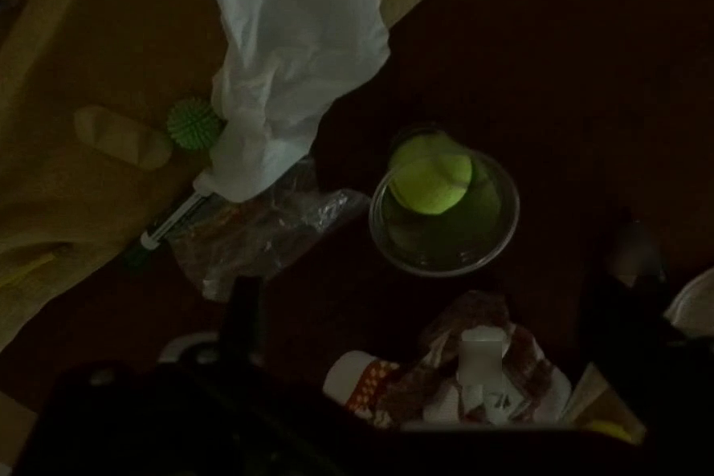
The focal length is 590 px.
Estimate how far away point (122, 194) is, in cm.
46.1
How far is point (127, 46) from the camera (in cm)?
41.6
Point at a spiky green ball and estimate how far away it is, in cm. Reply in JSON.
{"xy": [193, 121], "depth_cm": 42.7}
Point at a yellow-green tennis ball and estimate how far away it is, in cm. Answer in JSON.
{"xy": [429, 183], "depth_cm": 41.4}
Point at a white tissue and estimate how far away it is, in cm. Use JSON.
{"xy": [300, 17], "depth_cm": 38.4}
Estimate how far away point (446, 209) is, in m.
0.429
